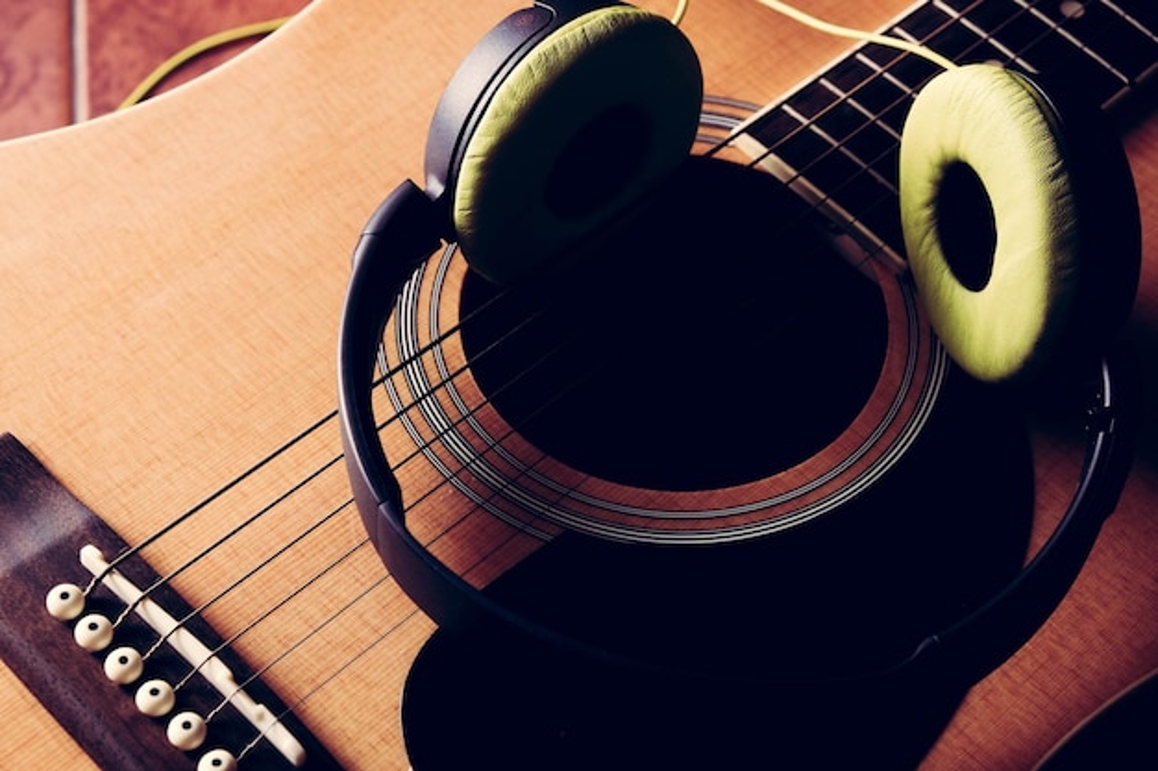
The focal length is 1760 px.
In this picture, how far from the camera is the headphone ear cup at (1016, 220)? 37.5 cm.
Taking depth into account, what's the distance between the guitar soundhole at (685, 339) and the headphone ear cup at (1016, 220)? 10.1 cm.
Using depth, how far is point (559, 74) from point (208, 574)? 14.1 cm.
How far does the camera sit from point (208, 574)? 40.8 cm.
Give me the range from the camera to the guitar soundhole. 44.7 cm.
how about point (2, 407), is it farther than 21 cm from the camera
Write 1 for yes and 0 for no. 1
Work out how far point (559, 74) is from the camera's viewpoint. 37.4 cm.
From the camera, how far is point (47, 296)? 43.9 cm.
